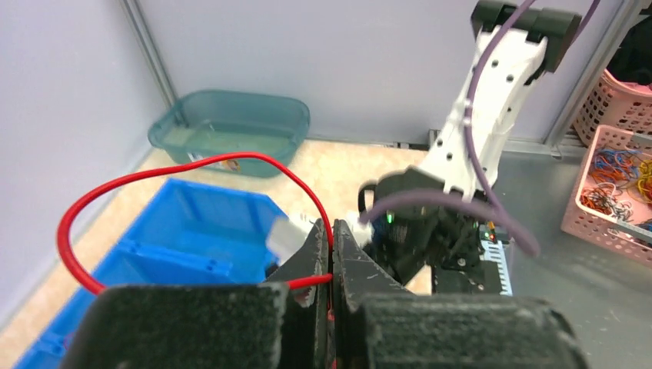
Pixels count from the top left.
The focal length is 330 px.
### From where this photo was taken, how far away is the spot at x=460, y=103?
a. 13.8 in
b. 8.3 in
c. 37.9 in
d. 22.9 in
a. 13.8 in

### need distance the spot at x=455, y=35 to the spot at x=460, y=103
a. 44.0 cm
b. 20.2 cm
a. 44.0 cm

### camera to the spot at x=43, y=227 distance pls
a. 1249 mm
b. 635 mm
b. 635 mm

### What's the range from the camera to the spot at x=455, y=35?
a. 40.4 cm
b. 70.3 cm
b. 70.3 cm

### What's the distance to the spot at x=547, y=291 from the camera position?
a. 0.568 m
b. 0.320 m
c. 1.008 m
a. 0.568 m

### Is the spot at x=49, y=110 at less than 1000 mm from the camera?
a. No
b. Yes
b. Yes

